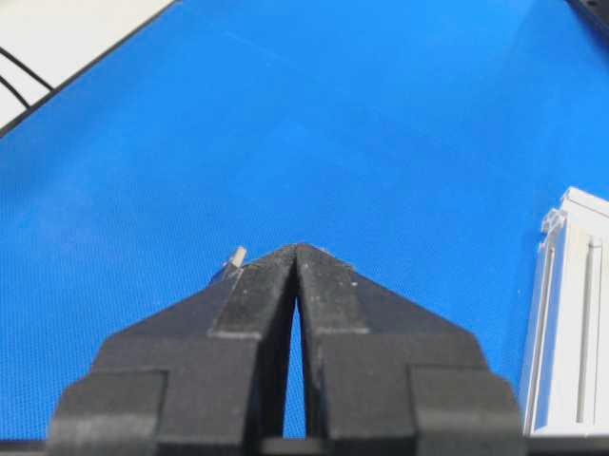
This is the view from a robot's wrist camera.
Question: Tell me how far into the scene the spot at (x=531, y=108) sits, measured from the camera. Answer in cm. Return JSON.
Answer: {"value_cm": 40.8}

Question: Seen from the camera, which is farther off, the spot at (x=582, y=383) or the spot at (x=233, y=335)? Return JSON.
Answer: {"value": "spot at (x=582, y=383)"}

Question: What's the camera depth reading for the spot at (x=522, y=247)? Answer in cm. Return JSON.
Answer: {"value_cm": 32.2}

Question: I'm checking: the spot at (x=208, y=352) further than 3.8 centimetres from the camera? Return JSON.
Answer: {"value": true}

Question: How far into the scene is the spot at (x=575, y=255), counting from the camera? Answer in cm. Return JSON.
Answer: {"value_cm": 28.8}

